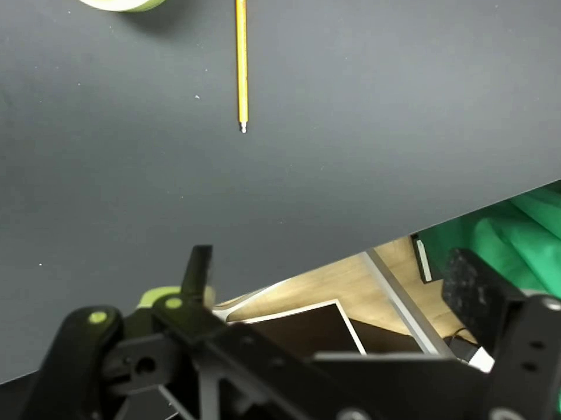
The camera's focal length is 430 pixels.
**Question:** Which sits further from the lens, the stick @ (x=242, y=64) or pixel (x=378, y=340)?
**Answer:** Pixel (x=378, y=340)

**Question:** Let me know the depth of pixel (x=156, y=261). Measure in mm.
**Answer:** Approx. 470 millimetres

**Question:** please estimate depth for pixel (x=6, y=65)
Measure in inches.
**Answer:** Approx. 14.5 inches

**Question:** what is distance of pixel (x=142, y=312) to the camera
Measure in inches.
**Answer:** Approx. 4.5 inches

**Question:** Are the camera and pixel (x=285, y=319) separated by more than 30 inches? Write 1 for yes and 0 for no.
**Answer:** 1

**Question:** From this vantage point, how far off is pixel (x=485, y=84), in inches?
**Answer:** Approx. 17.9 inches

